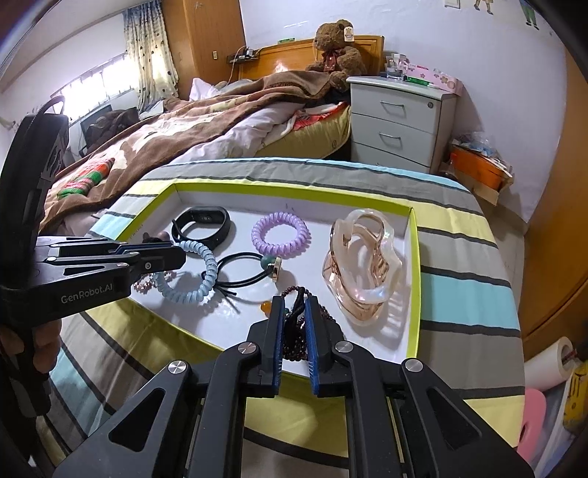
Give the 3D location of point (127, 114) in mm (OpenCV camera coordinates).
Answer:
(-1726, -1385, 1592)

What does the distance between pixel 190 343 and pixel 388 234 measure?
0.17m

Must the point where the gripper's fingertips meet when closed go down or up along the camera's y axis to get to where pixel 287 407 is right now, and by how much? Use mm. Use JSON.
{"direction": "down", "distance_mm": 60}

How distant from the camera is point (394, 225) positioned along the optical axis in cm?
19.1

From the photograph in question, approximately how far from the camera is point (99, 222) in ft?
0.94

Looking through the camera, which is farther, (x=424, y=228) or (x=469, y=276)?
(x=424, y=228)

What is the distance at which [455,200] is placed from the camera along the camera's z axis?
8.99 inches

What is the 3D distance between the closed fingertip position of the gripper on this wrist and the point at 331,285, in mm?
37

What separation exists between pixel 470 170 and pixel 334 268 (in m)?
1.04

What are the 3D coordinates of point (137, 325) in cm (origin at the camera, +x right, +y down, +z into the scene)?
(-13.5, 6.9, 15.6)

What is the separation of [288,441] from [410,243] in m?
0.16

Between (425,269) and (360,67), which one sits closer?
(425,269)

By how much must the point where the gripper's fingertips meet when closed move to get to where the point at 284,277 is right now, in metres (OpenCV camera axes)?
(-0.007, -0.013, 0.048)

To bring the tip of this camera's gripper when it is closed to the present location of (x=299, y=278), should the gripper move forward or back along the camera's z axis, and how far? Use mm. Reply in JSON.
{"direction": "forward", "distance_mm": 46}

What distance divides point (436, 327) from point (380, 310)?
48 mm

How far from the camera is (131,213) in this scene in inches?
11.18

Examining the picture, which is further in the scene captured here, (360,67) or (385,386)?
(360,67)

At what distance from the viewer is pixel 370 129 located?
0.82 metres

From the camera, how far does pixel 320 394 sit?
64 millimetres

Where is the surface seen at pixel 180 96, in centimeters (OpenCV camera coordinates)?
(-130.0, -174.2, 196.2)

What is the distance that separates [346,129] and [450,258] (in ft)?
2.94

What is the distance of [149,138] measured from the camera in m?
0.75

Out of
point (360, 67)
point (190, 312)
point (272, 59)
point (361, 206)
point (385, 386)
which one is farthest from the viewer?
point (272, 59)

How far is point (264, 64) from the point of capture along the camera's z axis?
143.3cm

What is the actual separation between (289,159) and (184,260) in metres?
0.23

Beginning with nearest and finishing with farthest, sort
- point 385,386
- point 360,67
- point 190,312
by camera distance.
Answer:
point 385,386, point 190,312, point 360,67

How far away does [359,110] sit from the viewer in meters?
0.79
